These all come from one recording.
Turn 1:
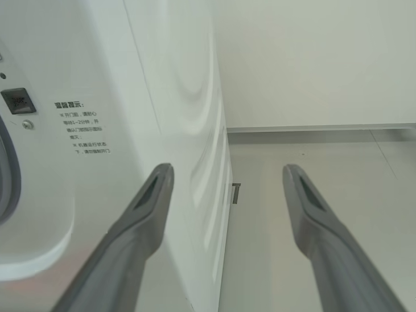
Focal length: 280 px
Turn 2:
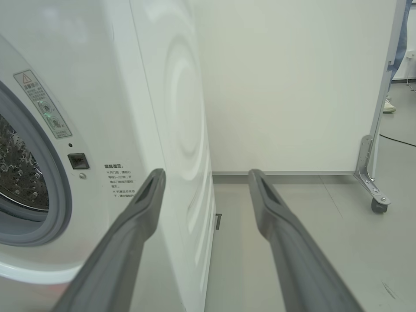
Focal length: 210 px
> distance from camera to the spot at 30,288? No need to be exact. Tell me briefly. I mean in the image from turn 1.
It's roughly 36cm from the lens.
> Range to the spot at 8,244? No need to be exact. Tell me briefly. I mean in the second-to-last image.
Looks like 34cm.
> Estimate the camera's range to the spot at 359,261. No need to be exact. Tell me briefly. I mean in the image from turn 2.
About 58cm from the camera.
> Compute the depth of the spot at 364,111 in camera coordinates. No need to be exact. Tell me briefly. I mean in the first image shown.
About 78cm.
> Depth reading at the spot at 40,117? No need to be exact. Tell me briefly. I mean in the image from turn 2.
That's 22cm.
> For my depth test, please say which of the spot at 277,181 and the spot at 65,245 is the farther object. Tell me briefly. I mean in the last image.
My answer is the spot at 277,181.
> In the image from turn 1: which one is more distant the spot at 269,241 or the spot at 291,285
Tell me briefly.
The spot at 269,241, by depth.
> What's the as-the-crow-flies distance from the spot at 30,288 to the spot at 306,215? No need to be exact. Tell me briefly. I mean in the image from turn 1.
~41cm
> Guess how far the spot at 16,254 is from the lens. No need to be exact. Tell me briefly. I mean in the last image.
It's 35cm away.
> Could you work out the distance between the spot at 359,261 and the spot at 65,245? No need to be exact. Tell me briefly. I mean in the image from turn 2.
Straight line: 70cm.
